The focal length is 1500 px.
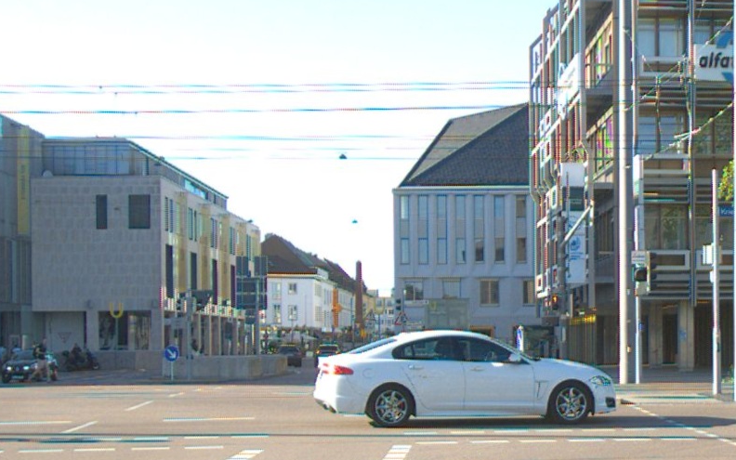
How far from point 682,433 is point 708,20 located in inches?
1889

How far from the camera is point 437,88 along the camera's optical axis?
3470 centimetres

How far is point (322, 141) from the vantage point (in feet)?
113

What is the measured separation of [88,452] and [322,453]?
300 cm

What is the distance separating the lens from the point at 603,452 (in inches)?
731

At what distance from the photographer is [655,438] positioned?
20.7 meters

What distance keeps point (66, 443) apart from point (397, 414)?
17.1 feet

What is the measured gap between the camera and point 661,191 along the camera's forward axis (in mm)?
65912

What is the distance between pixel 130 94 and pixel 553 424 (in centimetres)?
1485

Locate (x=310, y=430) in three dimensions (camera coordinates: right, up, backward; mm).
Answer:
(-865, -2914, -23078)

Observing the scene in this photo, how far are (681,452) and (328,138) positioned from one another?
17.5 m

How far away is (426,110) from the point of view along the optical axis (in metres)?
37.6

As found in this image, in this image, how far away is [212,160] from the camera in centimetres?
3762

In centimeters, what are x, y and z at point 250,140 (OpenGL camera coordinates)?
(-258, 188, -3427)

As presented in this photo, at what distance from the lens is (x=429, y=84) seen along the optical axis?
34.4 m

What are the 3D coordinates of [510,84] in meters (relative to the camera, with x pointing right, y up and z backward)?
(3.26, 3.19, -34.47)

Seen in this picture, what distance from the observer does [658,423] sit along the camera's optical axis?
77.3 feet

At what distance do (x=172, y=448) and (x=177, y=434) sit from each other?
2560 millimetres
